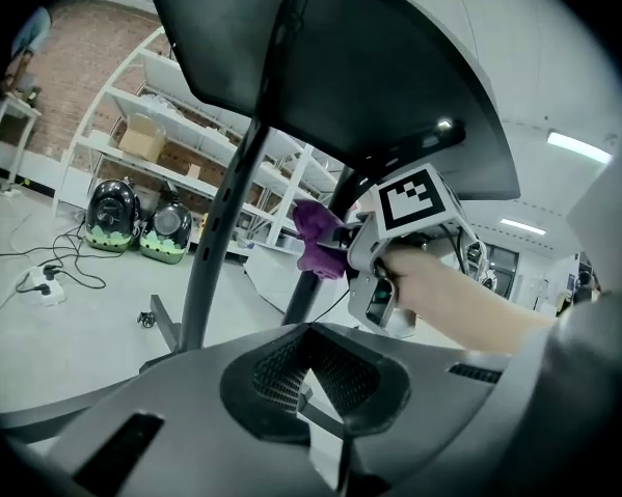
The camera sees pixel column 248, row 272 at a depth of 49 inches.
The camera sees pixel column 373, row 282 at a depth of 6 inches.
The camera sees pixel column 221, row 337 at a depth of 20 inches.
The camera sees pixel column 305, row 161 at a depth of 66 inches.
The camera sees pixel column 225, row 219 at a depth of 9 inches.
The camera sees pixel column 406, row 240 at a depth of 6 inches.
